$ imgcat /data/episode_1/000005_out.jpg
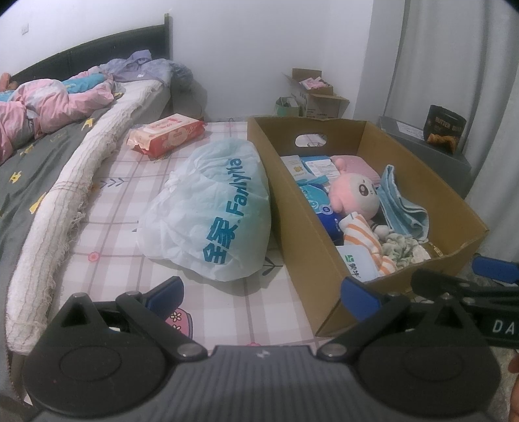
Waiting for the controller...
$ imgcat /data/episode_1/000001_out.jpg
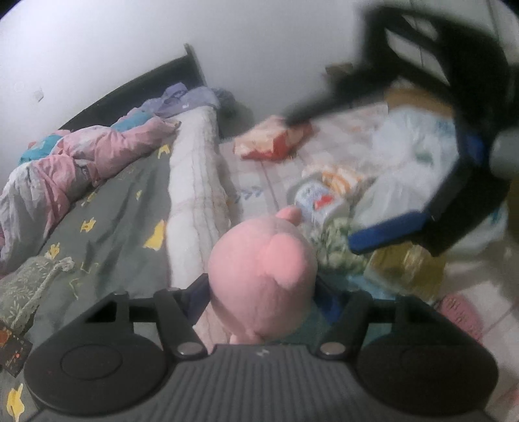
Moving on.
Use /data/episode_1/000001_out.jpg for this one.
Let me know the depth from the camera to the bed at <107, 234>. 38.2 cm
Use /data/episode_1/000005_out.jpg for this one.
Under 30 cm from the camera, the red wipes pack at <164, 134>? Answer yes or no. no
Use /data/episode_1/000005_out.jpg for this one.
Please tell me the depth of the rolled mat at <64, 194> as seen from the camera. 33.5 cm
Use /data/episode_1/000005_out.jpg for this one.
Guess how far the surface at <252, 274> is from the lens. 31.3 cm
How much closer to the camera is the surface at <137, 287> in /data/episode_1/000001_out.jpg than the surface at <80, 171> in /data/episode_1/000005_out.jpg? 17.8 cm
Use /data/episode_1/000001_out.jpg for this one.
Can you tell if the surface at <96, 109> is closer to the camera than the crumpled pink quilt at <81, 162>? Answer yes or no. no
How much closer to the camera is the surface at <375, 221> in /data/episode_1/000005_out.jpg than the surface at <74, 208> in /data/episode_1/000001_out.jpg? 27.8 cm
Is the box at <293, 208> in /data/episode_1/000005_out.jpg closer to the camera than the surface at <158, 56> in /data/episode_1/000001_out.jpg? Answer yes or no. yes
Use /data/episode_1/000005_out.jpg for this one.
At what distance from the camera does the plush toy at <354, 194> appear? 34.7 cm
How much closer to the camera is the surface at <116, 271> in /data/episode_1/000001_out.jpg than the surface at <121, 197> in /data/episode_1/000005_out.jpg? 16.7 cm
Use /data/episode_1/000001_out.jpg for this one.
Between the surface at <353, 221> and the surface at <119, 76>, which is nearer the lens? the surface at <353, 221>
